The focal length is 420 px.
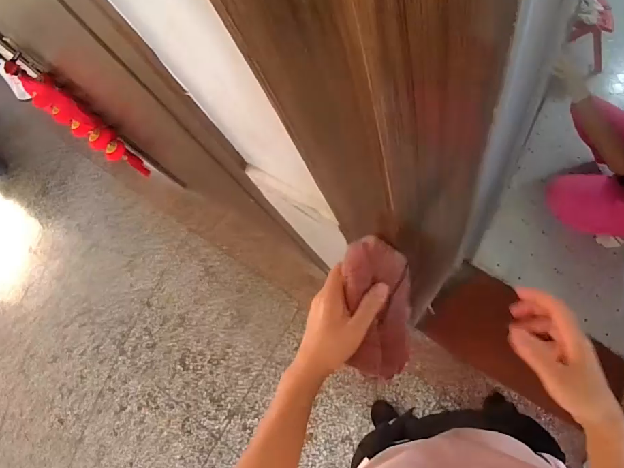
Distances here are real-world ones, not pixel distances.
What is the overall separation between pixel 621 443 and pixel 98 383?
1.950m

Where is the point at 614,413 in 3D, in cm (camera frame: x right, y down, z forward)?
(26.5, 15.0, 27.4)

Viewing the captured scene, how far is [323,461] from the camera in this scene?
1353 mm

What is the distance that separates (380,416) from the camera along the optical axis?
1.354 metres

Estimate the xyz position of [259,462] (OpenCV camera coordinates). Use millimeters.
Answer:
(-58, 228, 378)

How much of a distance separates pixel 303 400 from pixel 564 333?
0.874ft

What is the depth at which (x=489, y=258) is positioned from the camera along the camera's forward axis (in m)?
1.436

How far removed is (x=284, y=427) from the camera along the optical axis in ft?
1.278

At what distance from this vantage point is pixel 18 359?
75.21 inches

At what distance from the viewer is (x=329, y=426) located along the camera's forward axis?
4.555 ft

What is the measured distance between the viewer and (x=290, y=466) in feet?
1.298

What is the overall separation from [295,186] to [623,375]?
140.7 cm

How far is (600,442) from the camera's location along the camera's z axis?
0.269 metres

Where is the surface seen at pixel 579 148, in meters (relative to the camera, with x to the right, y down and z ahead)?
(1.118, -0.410, 1.511)

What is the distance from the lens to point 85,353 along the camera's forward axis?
174.4cm
